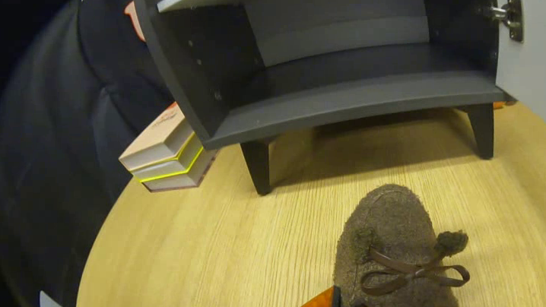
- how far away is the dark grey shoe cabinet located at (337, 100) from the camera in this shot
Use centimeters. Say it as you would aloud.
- ten centimetres
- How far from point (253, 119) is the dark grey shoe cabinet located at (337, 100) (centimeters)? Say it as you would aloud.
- four centimetres
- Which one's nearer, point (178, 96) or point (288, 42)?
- point (178, 96)
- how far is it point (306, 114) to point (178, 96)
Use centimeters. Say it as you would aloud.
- five centimetres
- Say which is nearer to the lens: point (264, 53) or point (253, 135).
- point (253, 135)
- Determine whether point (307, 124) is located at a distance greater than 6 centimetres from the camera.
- yes
